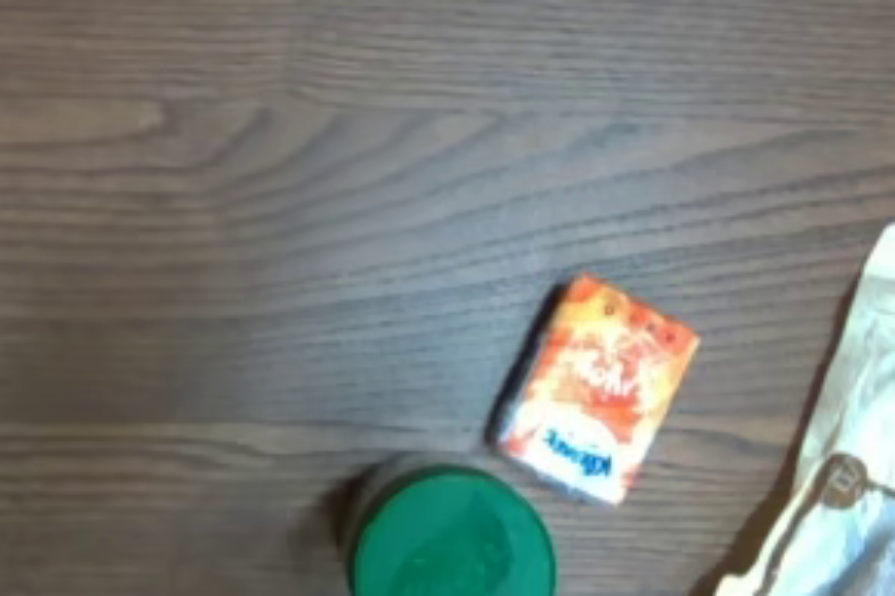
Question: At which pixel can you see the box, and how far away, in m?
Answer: (597, 387), 0.376 m

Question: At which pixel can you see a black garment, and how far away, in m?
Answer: not found

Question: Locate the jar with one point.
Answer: (452, 566)

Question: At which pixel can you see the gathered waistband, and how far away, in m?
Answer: gathered waistband not found

